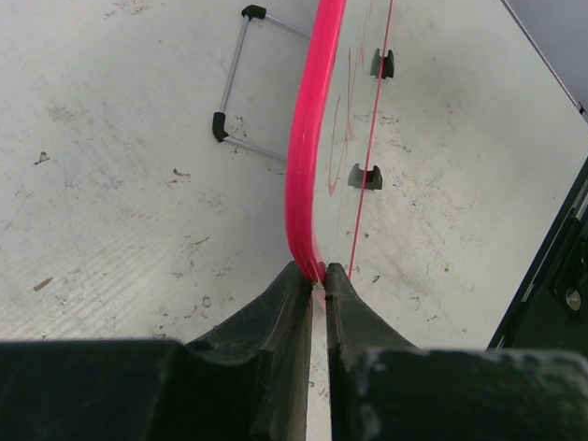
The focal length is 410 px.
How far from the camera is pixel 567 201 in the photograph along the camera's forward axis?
56.5 cm

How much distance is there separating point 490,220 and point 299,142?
0.465 metres

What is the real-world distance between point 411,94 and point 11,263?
0.424 m

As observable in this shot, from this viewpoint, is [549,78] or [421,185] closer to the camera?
[421,185]

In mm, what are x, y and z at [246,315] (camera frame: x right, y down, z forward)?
(-11, 22, 94)

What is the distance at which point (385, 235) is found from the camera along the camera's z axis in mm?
417

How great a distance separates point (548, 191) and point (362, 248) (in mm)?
340

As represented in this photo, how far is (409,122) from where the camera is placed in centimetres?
46.7

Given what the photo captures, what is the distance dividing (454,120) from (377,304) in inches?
10.43

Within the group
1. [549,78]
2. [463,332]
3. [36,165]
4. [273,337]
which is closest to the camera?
[273,337]

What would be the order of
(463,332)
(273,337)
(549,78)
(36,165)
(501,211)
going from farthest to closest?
(549,78) > (501,211) > (463,332) > (36,165) > (273,337)

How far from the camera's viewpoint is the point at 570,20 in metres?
0.623

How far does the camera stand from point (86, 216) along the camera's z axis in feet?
1.026

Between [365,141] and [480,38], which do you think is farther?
[480,38]

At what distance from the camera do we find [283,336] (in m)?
0.082

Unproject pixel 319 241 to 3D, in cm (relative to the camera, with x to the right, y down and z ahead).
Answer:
(2.5, 2.0, 38.5)

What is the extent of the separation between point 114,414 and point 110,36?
15.18 inches

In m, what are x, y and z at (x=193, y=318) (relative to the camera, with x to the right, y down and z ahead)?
(-0.078, 0.077, 0.326)

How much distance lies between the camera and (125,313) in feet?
1.011

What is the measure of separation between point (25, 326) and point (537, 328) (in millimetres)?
519

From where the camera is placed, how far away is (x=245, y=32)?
40.3 cm

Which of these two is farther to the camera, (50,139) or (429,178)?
(429,178)

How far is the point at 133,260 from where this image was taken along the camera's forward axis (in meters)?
0.319
